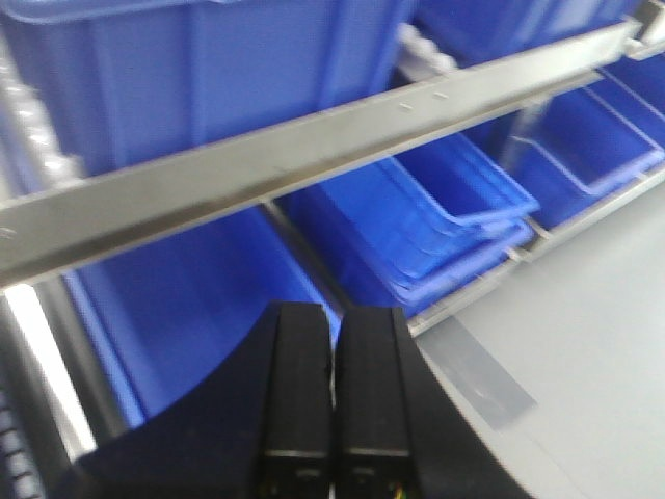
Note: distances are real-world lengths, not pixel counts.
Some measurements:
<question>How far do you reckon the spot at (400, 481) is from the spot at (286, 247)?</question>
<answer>roughly 0.807 m</answer>
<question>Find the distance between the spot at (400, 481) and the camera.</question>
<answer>roughly 0.075 m</answer>
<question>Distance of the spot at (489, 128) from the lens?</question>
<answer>roughly 1.116 m</answer>
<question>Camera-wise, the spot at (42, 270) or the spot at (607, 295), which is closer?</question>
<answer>the spot at (42, 270)</answer>
